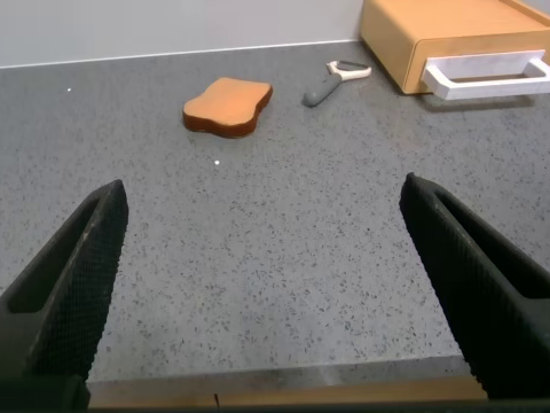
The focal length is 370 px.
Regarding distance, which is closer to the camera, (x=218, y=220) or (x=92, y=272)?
(x=92, y=272)

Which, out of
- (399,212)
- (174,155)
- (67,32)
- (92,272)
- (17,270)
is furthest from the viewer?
(67,32)

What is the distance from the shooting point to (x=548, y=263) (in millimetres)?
334

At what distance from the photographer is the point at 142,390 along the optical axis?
0.250 metres

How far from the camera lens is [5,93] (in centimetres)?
53.7

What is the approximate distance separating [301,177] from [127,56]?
43.5 centimetres

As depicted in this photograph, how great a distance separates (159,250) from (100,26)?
0.470 meters

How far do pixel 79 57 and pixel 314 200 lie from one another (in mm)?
518

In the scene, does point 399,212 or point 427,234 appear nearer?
point 427,234

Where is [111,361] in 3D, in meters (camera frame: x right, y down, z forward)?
(-0.118, 0.112, 0.256)

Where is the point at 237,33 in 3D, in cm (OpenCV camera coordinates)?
(-6.6, -29.9, 63.6)

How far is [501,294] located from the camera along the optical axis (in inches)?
3.20

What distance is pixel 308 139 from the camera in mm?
454

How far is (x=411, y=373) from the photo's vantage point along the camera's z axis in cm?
27.3

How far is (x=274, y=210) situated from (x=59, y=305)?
0.303 metres

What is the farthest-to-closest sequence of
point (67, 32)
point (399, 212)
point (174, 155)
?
point (67, 32)
point (174, 155)
point (399, 212)

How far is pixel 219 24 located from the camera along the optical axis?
2.036 ft

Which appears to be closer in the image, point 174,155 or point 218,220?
point 218,220

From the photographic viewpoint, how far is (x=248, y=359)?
263 mm

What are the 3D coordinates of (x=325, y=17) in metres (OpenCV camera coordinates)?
(0.085, -0.322, 0.641)

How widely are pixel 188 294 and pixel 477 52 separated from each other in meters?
0.464

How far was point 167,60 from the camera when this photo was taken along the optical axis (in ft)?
2.025

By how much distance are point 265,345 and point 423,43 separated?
1.355 feet
